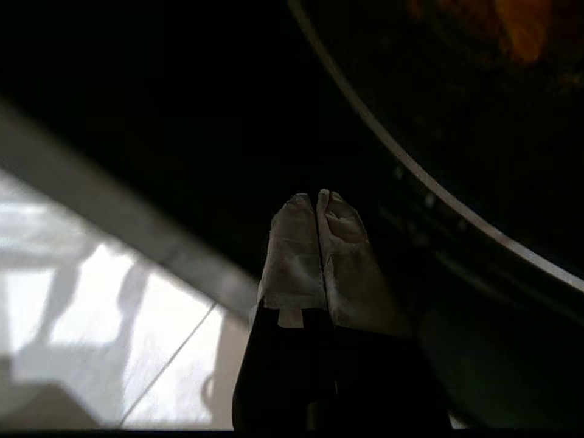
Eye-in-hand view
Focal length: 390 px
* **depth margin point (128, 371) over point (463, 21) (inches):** 8.9
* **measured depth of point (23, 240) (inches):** 20.3
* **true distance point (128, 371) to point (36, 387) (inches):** 4.7
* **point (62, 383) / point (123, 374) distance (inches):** 3.2
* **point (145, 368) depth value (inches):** 21.4
